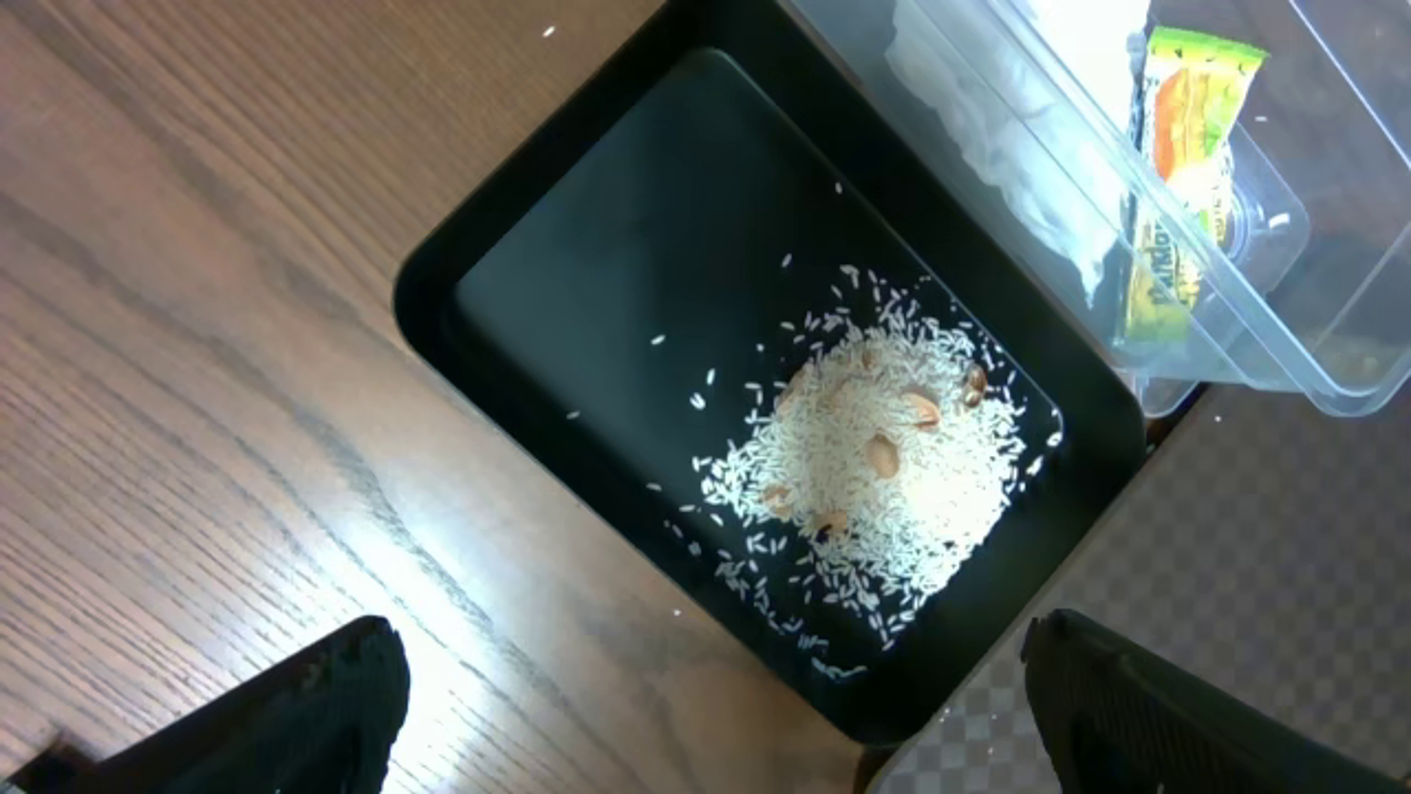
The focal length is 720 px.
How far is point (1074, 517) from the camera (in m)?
0.325
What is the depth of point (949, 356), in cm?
32.9
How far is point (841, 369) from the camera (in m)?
0.320
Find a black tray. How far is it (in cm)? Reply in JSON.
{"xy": [717, 162], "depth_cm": 30.8}
